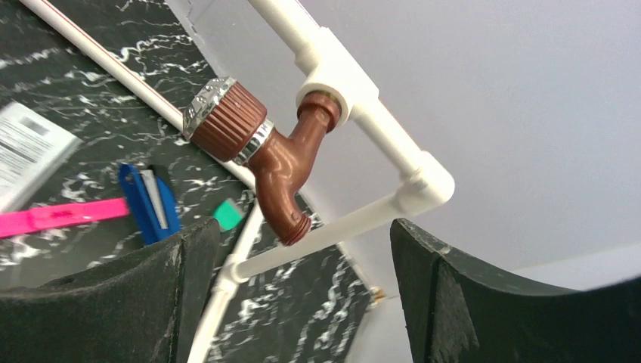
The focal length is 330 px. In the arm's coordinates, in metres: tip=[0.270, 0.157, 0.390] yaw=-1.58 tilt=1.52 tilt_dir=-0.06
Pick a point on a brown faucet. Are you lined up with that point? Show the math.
Brown faucet: at (239, 136)
Going straight down, the gripper lands at: (76, 342)
Error right in the image ~ -0.035 m (measured in the arm's xy plane; from this camera angle, the point appears right of the landing spot)
Error up in the image ~ 0.036 m
Image right, in the arm's axes = (cos(yaw), sin(yaw)) = (cos(-1.58), sin(-1.58)) = (-0.009, -1.000)
Image up, in the arm's axes = (-sin(yaw), cos(yaw)) = (1.000, -0.009)
Move = error right * image right + error up * image up = -0.035 * (-0.009, -1.000) + 0.036 * (1.000, -0.009) = (0.036, 0.035) m
Goal = tip + move = (0.270, 0.157) + (0.036, 0.035) = (0.306, 0.192) m
Distance to move = sqrt(0.036**2 + 0.035**2) = 0.050 m
Lined up (within 0.02 m)? 0.050 >= 0.02, so no
